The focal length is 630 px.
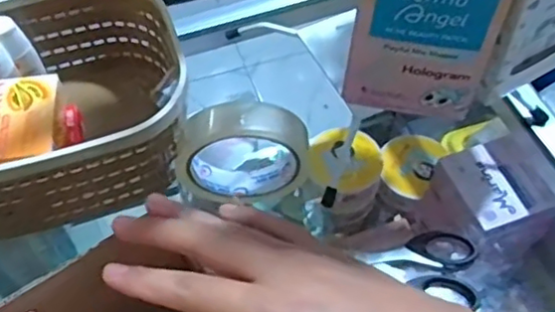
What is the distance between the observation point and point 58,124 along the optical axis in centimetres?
44.3

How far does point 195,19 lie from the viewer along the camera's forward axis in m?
2.133

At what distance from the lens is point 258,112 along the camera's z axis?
0.422 metres

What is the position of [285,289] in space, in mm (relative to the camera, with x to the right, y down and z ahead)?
(3, 64, 304)

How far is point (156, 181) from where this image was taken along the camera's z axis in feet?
1.514

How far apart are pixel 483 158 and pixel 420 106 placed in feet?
0.563

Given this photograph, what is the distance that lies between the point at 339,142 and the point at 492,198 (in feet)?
0.582

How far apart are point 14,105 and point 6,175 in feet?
0.177

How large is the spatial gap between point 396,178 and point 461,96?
283mm

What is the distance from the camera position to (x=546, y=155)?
51.9cm

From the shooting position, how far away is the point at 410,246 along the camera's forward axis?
0.461 m

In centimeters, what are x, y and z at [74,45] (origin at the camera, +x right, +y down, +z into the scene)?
(-17.3, -9.4, 51.9)

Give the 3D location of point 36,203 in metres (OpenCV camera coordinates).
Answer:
(-0.171, 0.033, 0.430)

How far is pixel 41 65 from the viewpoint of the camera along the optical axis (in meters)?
0.501

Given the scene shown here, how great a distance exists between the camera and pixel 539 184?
546 mm

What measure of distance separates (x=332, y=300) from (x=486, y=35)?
0.589 ft

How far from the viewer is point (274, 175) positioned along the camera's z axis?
479mm
